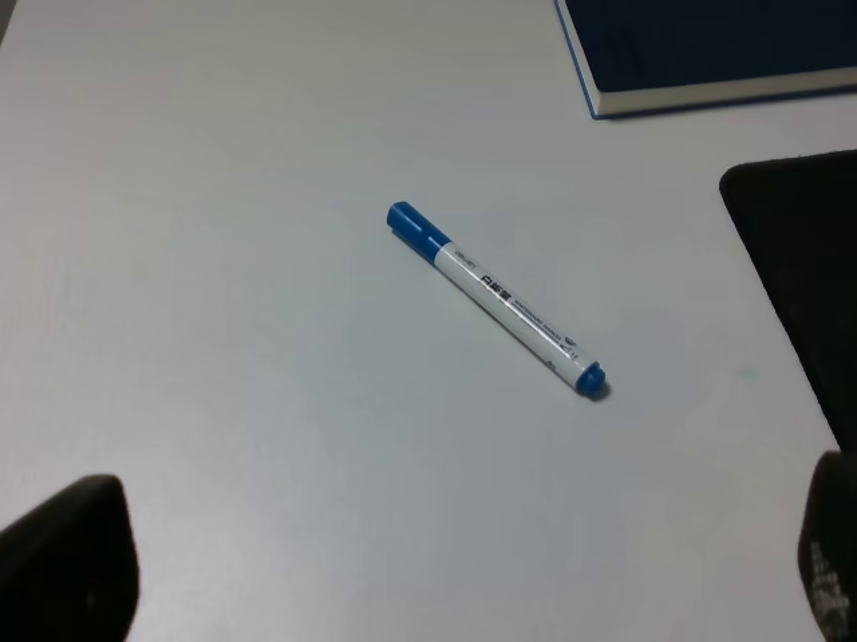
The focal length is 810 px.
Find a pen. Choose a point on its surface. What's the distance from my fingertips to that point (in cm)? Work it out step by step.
Where the fingertips would meet: at (458, 523), depth ~ 12.4 cm
Pen: at (516, 314), depth ~ 37.9 cm
Forward = object depth - fingertip depth = 37.9 - 12.4 = 25.5 cm
Right of the fingertips ~ 3.4 cm
Down from the fingertips ~ -3.5 cm
Distance = sqrt(forward**2 + right**2 + down**2) = sqrt(25.5**2 + 3.4**2 + (-3.5)**2) = 26.0 cm
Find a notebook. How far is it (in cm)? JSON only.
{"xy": [647, 54], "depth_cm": 47.7}
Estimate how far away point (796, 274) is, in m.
0.409
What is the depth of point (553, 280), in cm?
40.7
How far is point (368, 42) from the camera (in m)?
0.496
